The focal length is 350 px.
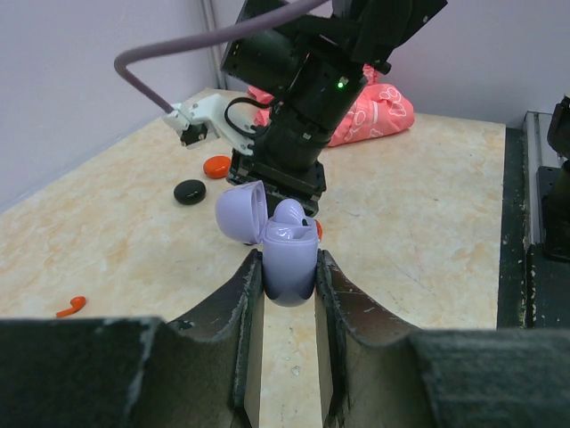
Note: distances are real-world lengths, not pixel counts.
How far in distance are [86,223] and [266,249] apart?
49.1 centimetres

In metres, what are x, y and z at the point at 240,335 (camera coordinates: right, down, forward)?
(-0.010, 0.025, 0.072)

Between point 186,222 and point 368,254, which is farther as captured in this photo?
point 186,222

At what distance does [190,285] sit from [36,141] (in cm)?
41.1

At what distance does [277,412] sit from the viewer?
0.297m

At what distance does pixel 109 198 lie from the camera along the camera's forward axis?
0.560 meters

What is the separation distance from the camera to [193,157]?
0.641 m

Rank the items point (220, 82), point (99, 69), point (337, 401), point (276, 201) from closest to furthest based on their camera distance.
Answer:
point (337, 401), point (276, 201), point (99, 69), point (220, 82)

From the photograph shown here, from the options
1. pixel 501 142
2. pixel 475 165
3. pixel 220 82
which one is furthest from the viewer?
pixel 220 82

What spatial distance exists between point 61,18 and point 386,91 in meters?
0.572

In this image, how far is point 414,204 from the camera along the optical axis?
494mm

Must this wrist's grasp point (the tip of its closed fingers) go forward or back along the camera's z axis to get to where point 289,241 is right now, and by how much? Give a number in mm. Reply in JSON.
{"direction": "back", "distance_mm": 31}

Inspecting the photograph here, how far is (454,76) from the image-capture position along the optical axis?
698mm

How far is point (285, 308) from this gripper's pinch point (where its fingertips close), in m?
0.241

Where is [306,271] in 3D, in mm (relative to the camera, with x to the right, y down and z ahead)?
(6, 20, 121)

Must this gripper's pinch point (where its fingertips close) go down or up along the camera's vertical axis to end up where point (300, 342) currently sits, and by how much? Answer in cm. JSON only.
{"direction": "down", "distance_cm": 10.8}

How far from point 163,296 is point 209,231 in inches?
4.45

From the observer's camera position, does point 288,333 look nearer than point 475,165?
Yes

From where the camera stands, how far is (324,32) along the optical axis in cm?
26.2

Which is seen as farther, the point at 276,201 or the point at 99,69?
the point at 99,69

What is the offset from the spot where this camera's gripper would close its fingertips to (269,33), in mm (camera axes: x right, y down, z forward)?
(-17, -159, 119)

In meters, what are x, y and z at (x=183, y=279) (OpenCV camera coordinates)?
(-0.128, 0.078, 0.418)

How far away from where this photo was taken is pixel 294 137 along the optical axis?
318 mm

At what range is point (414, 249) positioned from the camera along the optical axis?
1.407 ft

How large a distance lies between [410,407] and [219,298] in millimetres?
63

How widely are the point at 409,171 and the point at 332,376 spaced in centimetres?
52.4

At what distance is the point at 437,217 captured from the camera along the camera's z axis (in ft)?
1.544
